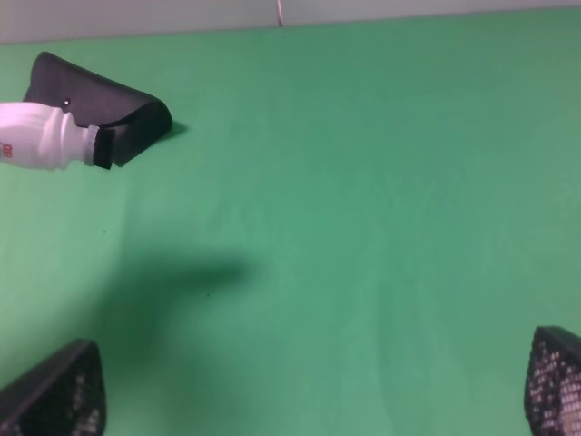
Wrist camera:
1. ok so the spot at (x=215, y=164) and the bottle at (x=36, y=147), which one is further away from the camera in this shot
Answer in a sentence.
As for the spot at (x=215, y=164) and the bottle at (x=36, y=147), the farther away is the spot at (x=215, y=164).
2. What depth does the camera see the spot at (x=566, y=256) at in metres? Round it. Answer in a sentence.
Measured from the camera, the spot at (x=566, y=256) is 0.41 m away.
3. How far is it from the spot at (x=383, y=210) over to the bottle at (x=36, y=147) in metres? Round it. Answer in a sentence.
The actual distance between the spot at (x=383, y=210) and the bottle at (x=36, y=147) is close to 0.27 m.
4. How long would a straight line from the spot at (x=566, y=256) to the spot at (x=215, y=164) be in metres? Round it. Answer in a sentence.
A straight line from the spot at (x=566, y=256) to the spot at (x=215, y=164) would be 0.31 m long.
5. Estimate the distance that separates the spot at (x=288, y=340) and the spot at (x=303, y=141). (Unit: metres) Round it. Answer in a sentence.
The actual distance between the spot at (x=288, y=340) and the spot at (x=303, y=141) is close to 0.21 m.
